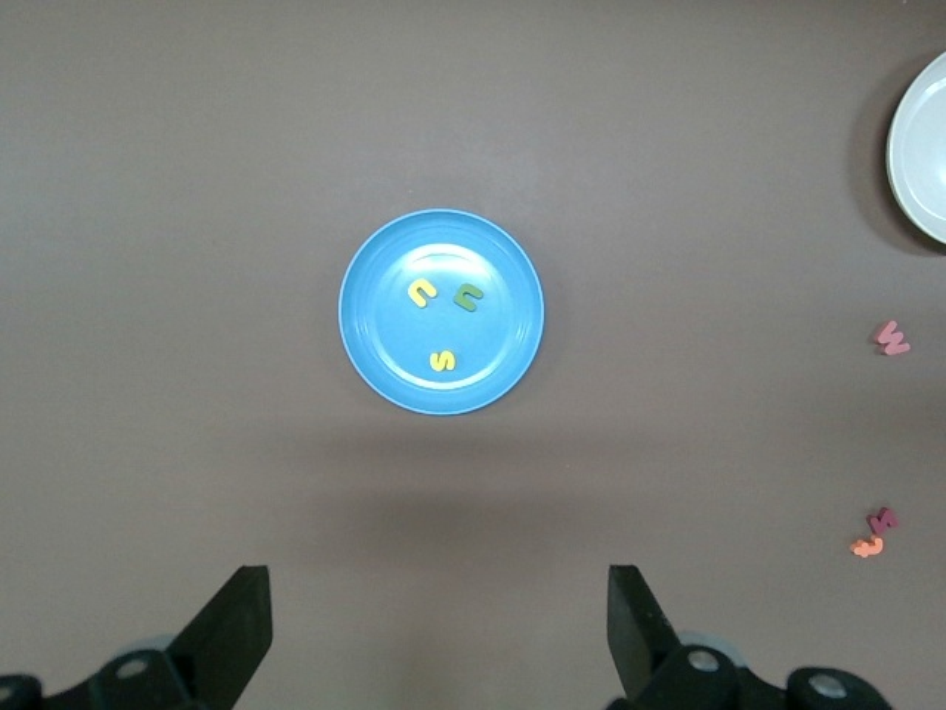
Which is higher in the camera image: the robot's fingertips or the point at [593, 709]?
the robot's fingertips

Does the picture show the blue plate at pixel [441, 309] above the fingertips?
yes

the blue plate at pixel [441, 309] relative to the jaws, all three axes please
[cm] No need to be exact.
3 to the left, then 8 up, then 41 forward

